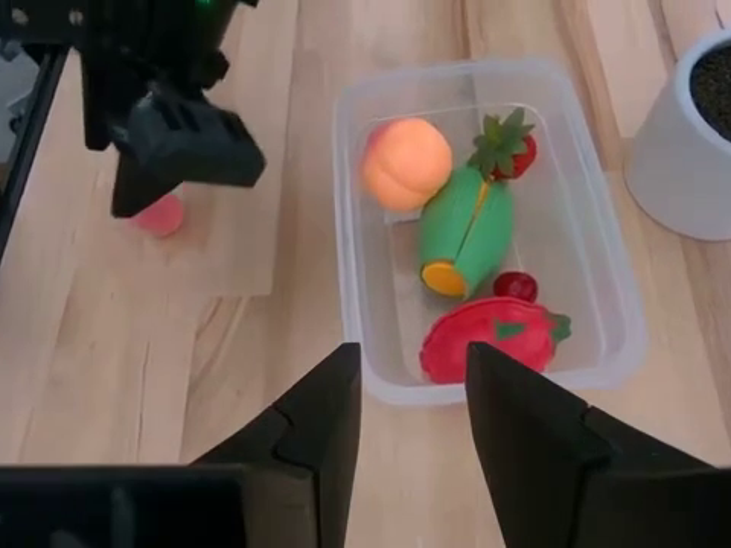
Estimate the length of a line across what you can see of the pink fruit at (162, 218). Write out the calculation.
Physical size ~ 2.9 cm
Endpoints: (145, 231), (183, 205)
Size in the image = sqrt((183 - 145)**2 + (231 - 205)**2) = 46 px
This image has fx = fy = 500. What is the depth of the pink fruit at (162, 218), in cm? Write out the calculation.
Depth = focal length * physical size / size in the image = 500 * 2.9 / 46 = 31.5 cm
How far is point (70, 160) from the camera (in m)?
0.36
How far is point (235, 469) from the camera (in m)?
0.03
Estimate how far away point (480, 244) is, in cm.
25.9
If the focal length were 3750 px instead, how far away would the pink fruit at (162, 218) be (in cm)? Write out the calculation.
Depth = focal length * physical size / size in the image = 3750 * 2.9 / 46 = 236.4 cm
